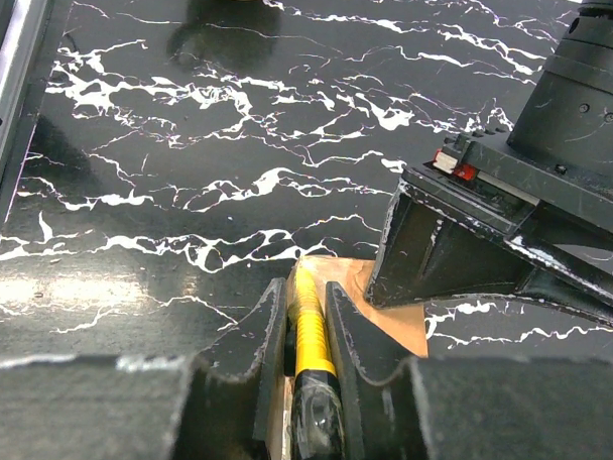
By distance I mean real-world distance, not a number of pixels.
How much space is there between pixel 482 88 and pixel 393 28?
4.49 inches

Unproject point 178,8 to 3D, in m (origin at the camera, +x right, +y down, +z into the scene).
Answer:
(-0.119, -0.207, 0.372)

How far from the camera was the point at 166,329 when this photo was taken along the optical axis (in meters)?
0.258

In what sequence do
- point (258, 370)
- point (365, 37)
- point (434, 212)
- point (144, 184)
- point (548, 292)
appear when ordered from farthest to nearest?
point (365, 37), point (144, 184), point (434, 212), point (548, 292), point (258, 370)

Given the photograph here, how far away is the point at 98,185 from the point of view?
28.8 centimetres

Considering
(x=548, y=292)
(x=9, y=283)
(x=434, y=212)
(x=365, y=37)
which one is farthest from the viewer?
(x=365, y=37)

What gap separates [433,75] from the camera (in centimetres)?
40.8

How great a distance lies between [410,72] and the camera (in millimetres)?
402

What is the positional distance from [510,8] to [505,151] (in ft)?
1.439

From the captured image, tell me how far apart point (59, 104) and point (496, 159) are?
0.314m

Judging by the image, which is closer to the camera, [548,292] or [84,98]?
[548,292]

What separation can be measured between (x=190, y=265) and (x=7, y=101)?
19.2cm

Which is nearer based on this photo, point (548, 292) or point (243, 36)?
point (548, 292)

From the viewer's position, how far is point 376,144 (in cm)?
35.6

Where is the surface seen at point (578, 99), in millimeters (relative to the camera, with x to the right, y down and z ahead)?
(103, -49, 147)

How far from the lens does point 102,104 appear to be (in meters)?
0.315

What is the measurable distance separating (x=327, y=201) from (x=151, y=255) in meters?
0.139

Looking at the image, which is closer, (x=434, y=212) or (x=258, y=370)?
(x=258, y=370)

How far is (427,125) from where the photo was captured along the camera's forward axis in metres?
0.378

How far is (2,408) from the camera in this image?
0.104 ft

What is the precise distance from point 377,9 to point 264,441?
1.531 ft

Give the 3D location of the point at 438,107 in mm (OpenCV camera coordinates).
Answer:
(130, -121, 390)

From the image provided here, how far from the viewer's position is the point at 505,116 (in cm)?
40.6
